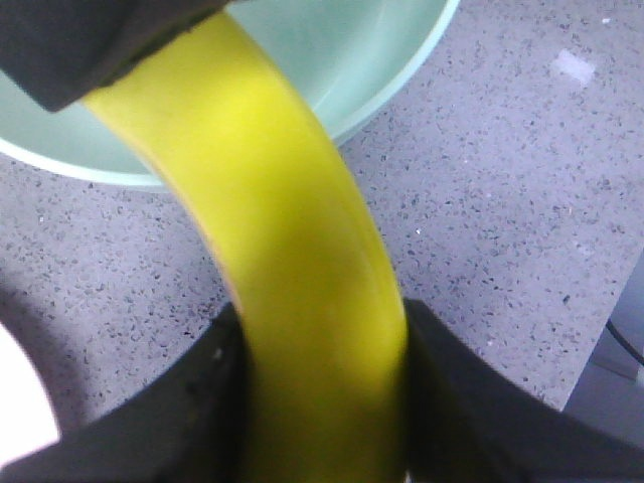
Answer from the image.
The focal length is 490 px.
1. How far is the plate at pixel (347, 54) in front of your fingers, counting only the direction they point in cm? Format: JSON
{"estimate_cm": 14.1}
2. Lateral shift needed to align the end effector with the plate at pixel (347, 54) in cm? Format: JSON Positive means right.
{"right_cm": 1.4}
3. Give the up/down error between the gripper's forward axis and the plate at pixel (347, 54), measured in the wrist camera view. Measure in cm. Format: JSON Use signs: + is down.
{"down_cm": -6.3}
